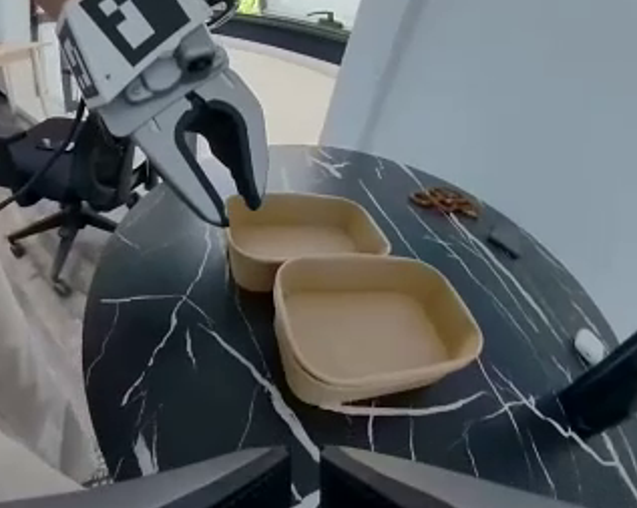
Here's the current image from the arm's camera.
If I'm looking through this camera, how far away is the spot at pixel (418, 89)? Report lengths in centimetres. It's roughly 66.1 cm from the lens.
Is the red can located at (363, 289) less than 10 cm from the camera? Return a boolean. There isn't a red can in this view.
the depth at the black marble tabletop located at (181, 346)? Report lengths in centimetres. Looks like 21.7 cm.
